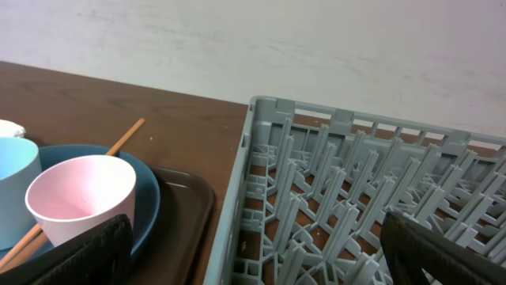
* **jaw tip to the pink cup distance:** 21.3 centimetres
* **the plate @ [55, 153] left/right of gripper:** left
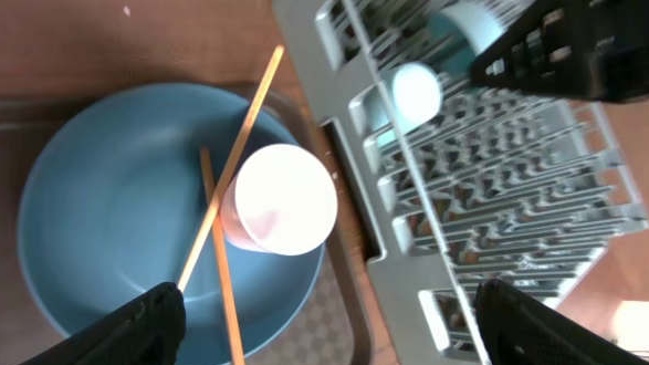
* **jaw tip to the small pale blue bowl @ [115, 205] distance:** 22.9 centimetres
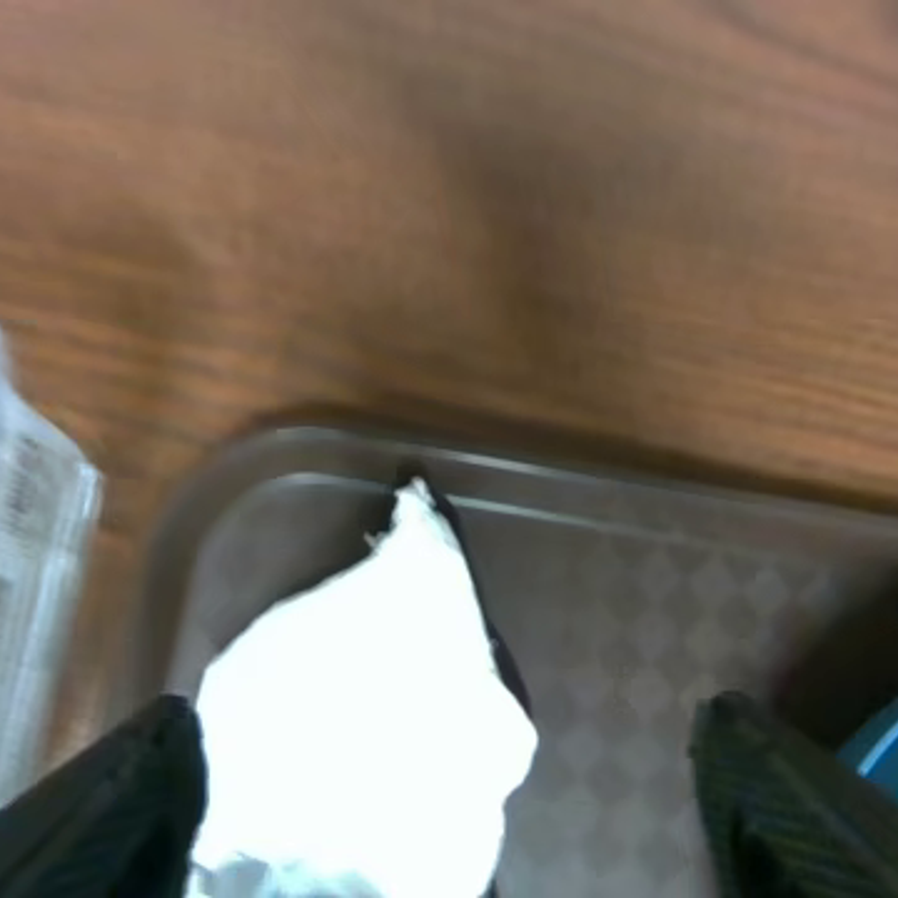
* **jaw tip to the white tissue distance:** 11.3 centimetres
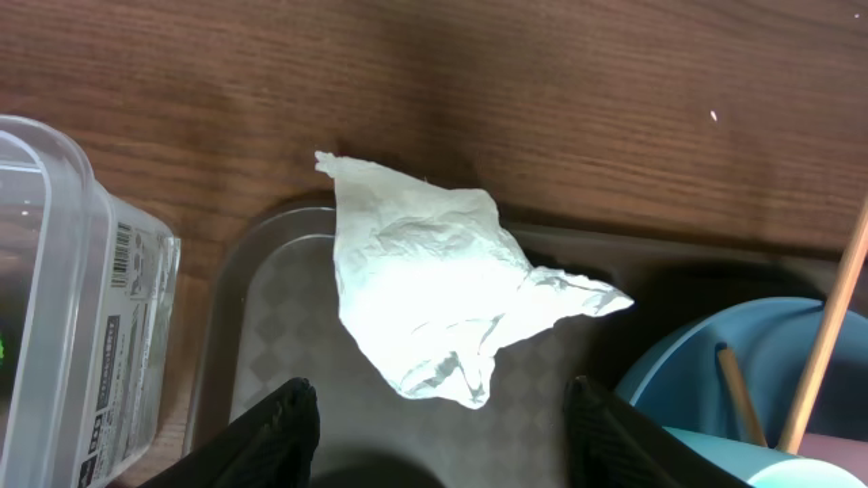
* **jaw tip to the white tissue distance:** 11.3 centimetres
